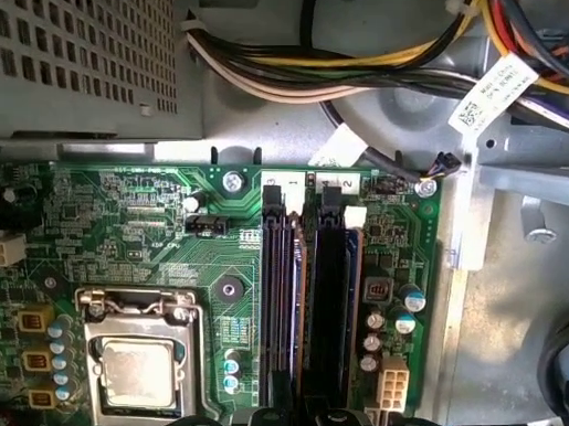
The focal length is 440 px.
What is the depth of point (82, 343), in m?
0.185
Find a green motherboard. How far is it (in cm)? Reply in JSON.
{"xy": [25, 251], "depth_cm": 17.9}
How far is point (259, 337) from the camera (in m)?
0.181
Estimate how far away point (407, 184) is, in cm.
16.4
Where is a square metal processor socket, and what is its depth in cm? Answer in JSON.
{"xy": [139, 364], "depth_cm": 18.4}
